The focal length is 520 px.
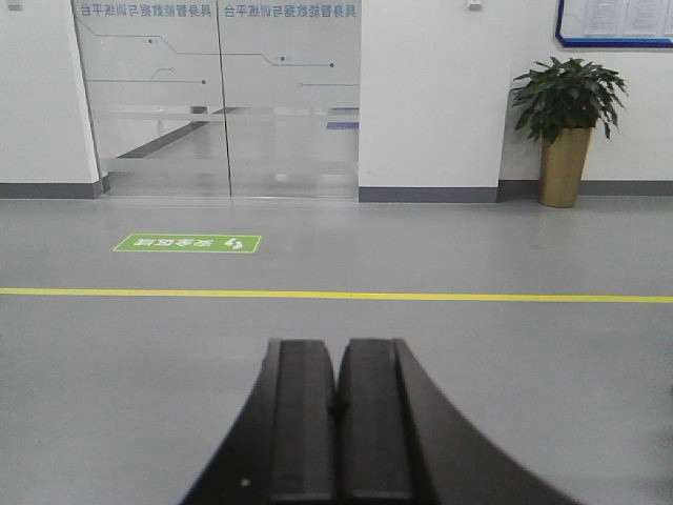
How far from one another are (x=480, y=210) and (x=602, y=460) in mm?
2147

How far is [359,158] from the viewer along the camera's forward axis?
11.680ft

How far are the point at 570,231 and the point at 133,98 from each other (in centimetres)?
293.9

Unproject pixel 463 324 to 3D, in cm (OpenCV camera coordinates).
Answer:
(48.2, 34.5, 201.4)

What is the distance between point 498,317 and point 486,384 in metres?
0.463

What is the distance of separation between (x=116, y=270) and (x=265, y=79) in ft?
5.450

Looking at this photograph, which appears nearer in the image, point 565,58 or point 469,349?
point 469,349

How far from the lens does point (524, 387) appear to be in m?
1.642

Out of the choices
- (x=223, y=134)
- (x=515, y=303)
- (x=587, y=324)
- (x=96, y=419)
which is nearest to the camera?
(x=96, y=419)

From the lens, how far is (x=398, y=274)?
96.42 inches

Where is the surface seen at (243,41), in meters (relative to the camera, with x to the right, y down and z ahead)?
(-0.624, -1.273, 3.401)

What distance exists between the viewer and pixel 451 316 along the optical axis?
207.5cm

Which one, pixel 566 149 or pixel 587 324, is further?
pixel 566 149

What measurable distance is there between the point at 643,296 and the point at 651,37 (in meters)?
2.162

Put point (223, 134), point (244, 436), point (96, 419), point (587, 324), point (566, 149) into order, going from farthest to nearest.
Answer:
1. point (223, 134)
2. point (566, 149)
3. point (587, 324)
4. point (96, 419)
5. point (244, 436)

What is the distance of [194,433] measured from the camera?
4.747 feet

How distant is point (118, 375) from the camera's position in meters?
1.707

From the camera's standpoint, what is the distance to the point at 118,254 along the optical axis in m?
2.705

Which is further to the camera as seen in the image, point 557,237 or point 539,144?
point 539,144

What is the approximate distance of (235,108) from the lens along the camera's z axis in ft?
11.614

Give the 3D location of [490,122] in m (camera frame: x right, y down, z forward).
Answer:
(1.008, -0.754, 3.457)

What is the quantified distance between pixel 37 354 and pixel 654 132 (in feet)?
12.812

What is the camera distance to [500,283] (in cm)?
235.3
